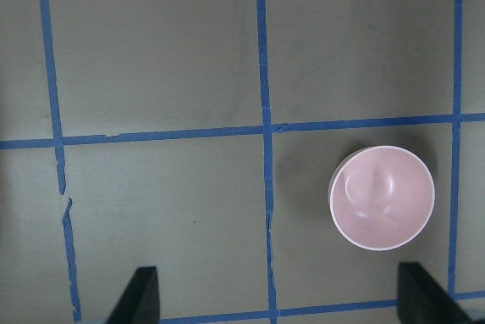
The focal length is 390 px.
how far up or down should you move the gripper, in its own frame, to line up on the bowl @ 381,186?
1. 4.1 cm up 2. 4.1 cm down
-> 2. 4.1 cm down
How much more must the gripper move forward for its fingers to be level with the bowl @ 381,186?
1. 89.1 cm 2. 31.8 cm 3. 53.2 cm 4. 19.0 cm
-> 2. 31.8 cm
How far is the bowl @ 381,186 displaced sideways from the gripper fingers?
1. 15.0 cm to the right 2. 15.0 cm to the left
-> 1. 15.0 cm to the right
